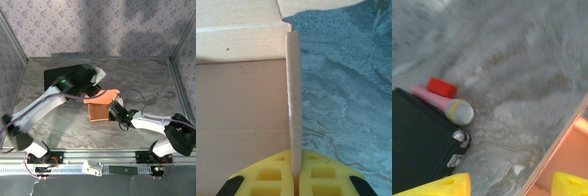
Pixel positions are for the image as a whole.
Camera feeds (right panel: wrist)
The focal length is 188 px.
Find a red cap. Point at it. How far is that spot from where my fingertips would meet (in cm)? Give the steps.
Where the fingertips would meet: pixel (509, 183), depth ≈ 9.3 cm
Red cap: pixel (440, 89), depth ≈ 40.5 cm
Forward = object depth - fingertip depth = 40.5 - 9.3 = 31.2 cm
Right of the fingertips ≈ -14.5 cm
Down from the fingertips ≈ -8.7 cm
Distance = sqrt(forward^2 + right^2 + down^2) = sqrt(31.2^2 + (-14.5)^2 + (-8.7)^2) = 35.5 cm
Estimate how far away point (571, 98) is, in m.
0.364
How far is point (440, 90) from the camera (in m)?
0.405
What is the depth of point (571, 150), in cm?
31.4
